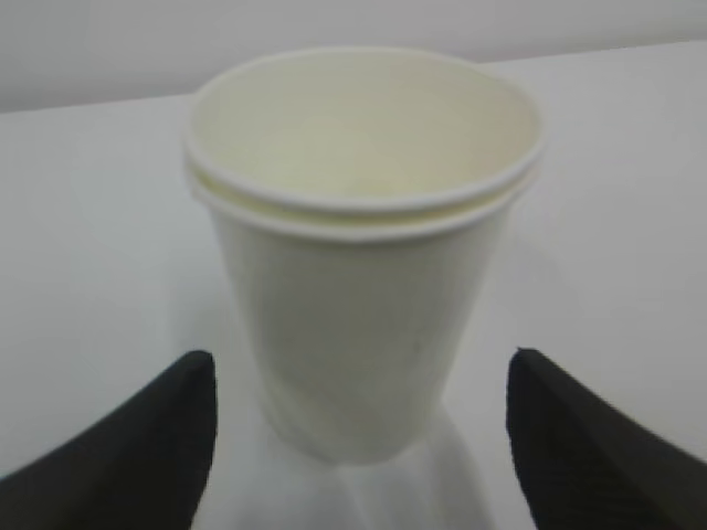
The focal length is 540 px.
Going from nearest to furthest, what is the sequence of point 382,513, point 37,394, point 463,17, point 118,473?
point 118,473 → point 382,513 → point 37,394 → point 463,17

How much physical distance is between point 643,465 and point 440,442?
0.265 ft

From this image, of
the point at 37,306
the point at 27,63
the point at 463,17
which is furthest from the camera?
the point at 463,17

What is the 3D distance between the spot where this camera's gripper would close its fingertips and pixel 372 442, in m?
0.024

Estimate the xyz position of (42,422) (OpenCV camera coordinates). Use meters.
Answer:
(-0.086, 0.049, 0.152)

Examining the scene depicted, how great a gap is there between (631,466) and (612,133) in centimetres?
26.6

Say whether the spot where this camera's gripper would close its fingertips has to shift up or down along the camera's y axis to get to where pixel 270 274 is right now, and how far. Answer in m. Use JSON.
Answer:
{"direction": "up", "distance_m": 0.027}

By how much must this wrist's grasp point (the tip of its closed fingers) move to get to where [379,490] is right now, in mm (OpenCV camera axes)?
(4, 30, 18)

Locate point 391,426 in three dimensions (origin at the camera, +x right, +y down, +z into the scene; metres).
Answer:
(0.009, 0.044, 0.134)

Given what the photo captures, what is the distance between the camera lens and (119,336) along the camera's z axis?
0.584ft

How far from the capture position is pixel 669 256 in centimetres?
21.5

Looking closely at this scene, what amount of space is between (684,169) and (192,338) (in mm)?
243

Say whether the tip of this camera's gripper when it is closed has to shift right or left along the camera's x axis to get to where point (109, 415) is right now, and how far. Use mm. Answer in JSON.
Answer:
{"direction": "left", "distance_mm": 42}

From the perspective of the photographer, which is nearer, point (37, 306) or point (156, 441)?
point (156, 441)

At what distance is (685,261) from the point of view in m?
0.212

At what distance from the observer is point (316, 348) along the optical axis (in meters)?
0.109

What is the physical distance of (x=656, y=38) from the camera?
45.1 cm

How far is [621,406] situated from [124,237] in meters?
0.188

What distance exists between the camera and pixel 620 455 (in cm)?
7.7

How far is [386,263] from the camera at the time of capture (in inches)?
3.60

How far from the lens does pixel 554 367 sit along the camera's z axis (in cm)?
10.8

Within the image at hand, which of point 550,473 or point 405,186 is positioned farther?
point 405,186

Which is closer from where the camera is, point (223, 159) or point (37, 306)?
point (223, 159)

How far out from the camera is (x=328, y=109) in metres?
0.139

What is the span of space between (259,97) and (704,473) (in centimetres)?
10.8

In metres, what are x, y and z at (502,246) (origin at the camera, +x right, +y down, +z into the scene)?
(0.059, 0.000, 0.218)

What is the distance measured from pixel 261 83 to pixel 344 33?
265 mm
